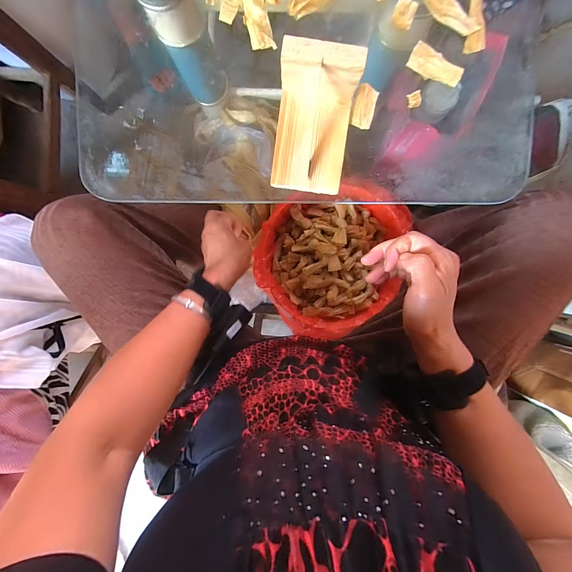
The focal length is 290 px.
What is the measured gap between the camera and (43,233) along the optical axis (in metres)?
0.332

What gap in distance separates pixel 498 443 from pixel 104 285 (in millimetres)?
440

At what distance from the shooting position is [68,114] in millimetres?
648

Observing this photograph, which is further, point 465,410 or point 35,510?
point 465,410

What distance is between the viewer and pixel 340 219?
53.1 cm

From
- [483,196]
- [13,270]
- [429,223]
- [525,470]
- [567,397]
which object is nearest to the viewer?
[525,470]

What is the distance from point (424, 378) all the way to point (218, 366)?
0.248 meters

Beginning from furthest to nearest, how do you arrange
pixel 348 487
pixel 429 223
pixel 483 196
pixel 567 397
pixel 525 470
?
1. pixel 567 397
2. pixel 429 223
3. pixel 483 196
4. pixel 525 470
5. pixel 348 487

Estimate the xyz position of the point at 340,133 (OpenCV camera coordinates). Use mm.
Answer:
(57, -161, 310)

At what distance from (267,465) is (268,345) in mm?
222

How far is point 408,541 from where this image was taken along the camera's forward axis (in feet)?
0.543

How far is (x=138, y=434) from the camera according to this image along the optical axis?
0.890 feet

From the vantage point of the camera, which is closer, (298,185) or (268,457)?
(268,457)

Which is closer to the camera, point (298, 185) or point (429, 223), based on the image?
point (298, 185)

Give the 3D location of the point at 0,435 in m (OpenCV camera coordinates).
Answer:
(-0.377, 0.197, 0.388)

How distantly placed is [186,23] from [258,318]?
0.576 meters

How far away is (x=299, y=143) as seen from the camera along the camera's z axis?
0.313 metres

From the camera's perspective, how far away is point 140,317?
1.186ft

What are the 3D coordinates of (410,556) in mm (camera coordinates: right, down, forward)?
(68, 147, 160)

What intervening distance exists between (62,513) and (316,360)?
0.876 ft

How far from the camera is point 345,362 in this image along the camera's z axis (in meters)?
0.375

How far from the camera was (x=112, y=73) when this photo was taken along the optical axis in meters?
0.765

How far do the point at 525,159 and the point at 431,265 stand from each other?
182 millimetres
